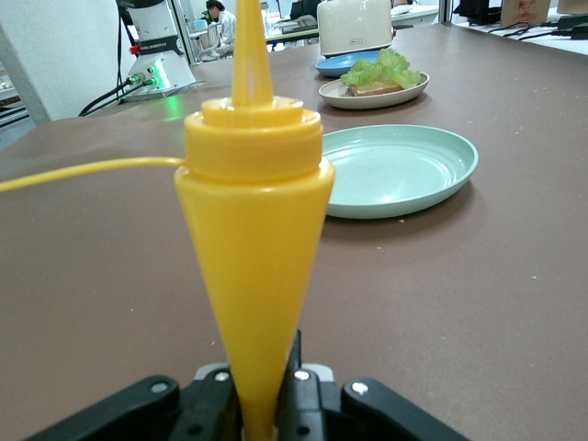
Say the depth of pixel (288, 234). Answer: 0.082 metres from the camera.
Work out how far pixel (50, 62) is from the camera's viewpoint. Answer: The depth is 1.001 metres.
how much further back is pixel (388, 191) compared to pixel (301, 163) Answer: Roughly 0.255 metres.
